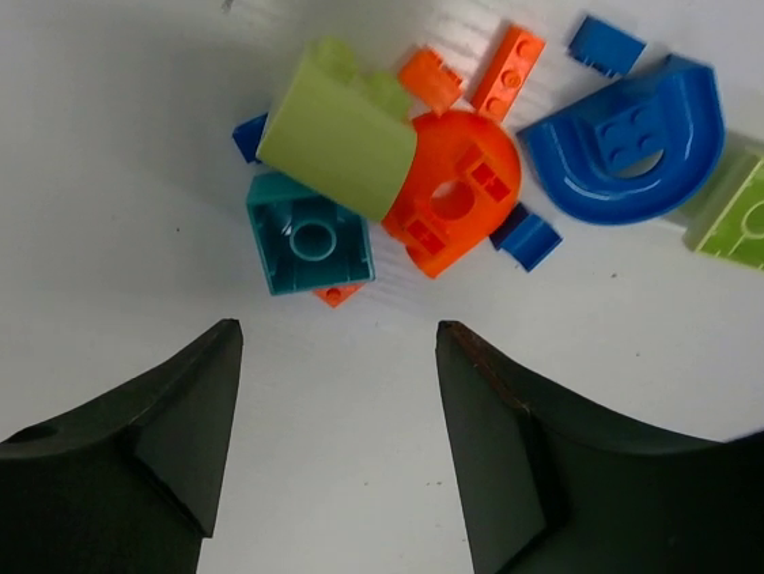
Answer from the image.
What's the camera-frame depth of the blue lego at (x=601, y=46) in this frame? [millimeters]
Roughly 141 millimeters.
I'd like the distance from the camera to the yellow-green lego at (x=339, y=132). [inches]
Depth: 4.6 inches.
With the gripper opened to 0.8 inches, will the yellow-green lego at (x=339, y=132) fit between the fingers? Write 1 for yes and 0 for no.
0
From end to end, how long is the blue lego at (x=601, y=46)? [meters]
It's about 0.017 meters long.
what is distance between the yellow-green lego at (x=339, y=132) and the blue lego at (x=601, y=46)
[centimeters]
Roughly 7.9 centimeters in a straight line.
